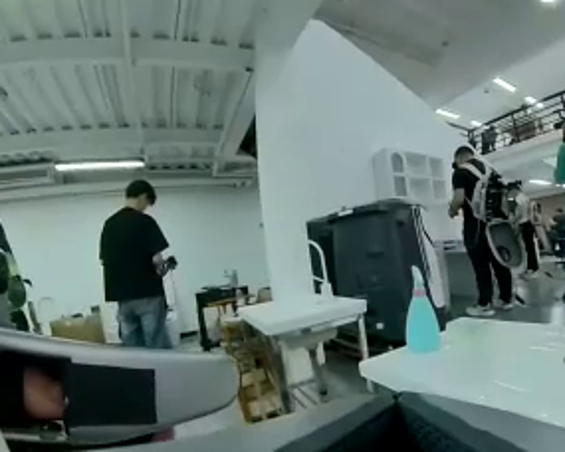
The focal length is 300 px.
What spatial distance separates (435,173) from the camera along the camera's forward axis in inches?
131.64

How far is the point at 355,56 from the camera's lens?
3.464m

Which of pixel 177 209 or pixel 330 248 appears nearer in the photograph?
pixel 330 248

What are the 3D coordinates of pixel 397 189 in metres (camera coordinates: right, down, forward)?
(1.222, -0.419, 3.093)

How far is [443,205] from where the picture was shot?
10.807ft

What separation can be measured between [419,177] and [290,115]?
6.169 ft

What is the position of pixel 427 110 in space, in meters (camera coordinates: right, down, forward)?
(1.954, -1.726, 3.809)

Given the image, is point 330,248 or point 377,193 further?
point 377,193

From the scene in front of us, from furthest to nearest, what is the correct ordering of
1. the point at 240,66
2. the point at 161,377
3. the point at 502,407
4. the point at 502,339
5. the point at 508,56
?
the point at 508,56 > the point at 240,66 > the point at 502,339 > the point at 502,407 > the point at 161,377

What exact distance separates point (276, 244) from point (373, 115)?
227.1 centimetres

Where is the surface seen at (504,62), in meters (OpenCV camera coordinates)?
(4.425, -3.748, 4.817)

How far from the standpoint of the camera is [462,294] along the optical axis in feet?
9.587

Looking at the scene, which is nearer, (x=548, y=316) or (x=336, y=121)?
(x=548, y=316)

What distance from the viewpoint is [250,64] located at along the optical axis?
2.533m

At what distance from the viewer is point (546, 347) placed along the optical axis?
0.397 meters

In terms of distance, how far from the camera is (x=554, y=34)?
3.690 metres

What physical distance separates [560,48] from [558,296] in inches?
234.00

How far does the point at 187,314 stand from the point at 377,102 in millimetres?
4221

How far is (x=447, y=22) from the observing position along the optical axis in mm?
5202

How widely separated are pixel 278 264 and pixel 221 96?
7.327ft

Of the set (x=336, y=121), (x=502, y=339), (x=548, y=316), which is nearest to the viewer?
(x=502, y=339)

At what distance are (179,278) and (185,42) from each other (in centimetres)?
353.8

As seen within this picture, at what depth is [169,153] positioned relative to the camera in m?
4.855
